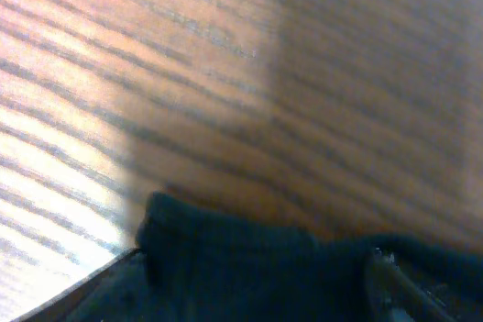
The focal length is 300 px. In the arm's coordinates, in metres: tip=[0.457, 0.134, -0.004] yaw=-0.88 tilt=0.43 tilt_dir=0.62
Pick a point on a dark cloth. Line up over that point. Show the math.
Dark cloth: pixel (238, 261)
Going straight down, the gripper lands at: (254, 261)
Error right in the image ≈ -0.006 m
Error up in the image ≈ -0.001 m
Image right, in the arm's axes = (cos(yaw), sin(yaw)) = (cos(-0.88), sin(-0.88)) = (0.637, -0.771)
Image up, in the arm's axes = (-sin(yaw), cos(yaw)) = (0.771, 0.637)
Move = error right · image right + error up · image up = -0.006 · (0.637, -0.771) + (-0.001) · (0.771, 0.637) = (-0.005, 0.004) m
Goal = tip + move = (0.457, 0.134) + (-0.005, 0.004) = (0.452, 0.138) m
Distance to move = √((-0.005)² + 0.004²) = 0.006 m
Lined up before moving (within 0.02 m)? 0.006 < 0.02, so yes
